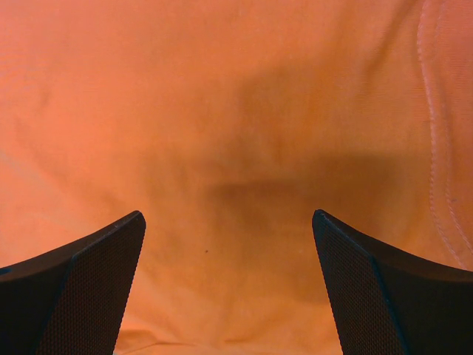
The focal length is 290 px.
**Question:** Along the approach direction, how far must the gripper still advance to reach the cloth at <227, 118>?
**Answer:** Approximately 5.8 centimeters.

